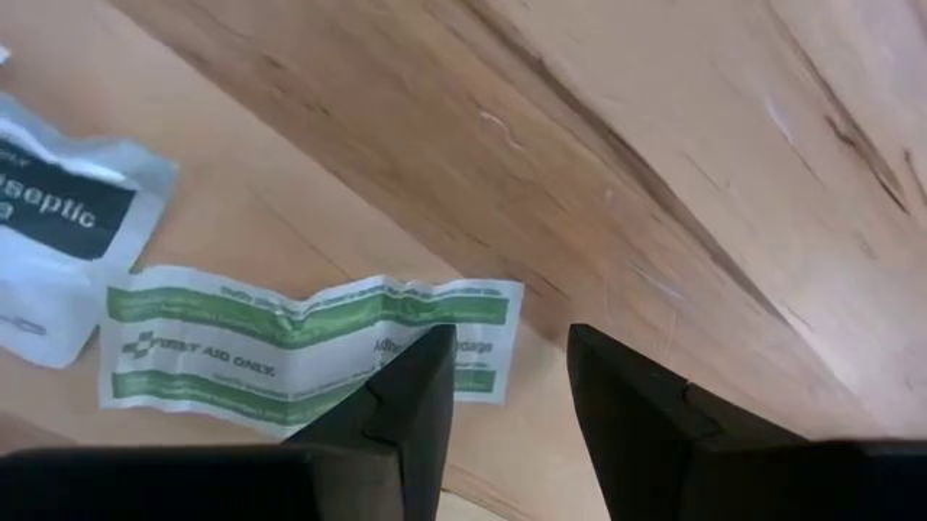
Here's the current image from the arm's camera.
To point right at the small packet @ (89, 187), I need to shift 7.6 cm left and 4.0 cm up.
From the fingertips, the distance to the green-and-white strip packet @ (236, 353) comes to 6.1 cm.
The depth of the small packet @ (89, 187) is 7.9 cm.
